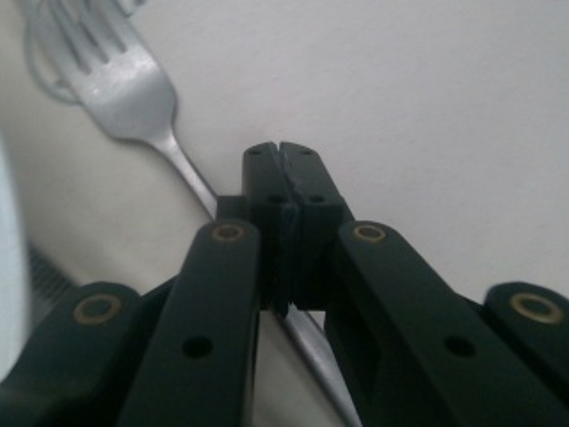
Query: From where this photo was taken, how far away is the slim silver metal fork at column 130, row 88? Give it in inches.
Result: 4.3 inches
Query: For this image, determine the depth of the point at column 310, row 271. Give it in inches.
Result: 3.4 inches
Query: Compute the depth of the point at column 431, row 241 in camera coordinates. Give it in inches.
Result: 5.1 inches
